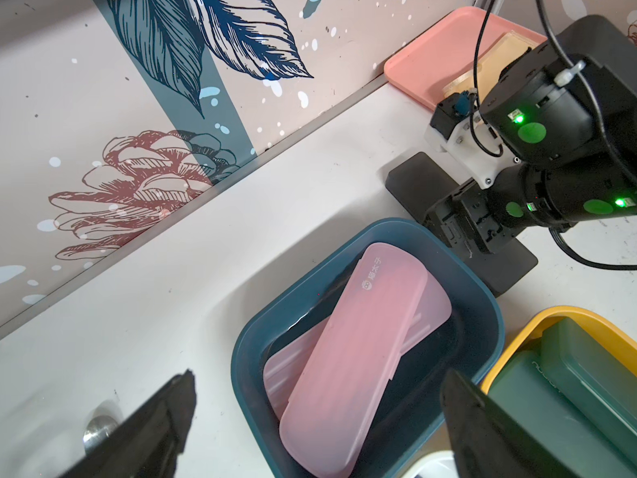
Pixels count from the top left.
finger-to-dark teal plastic tub at column 465, row 346 gap: 0.26 m
the yellow plastic tub at column 594, row 325 offset from fingertips along pointing direction: 0.13 m
the yellow plastic tub at column 594, row 325 side relative to gripper (left/right): right
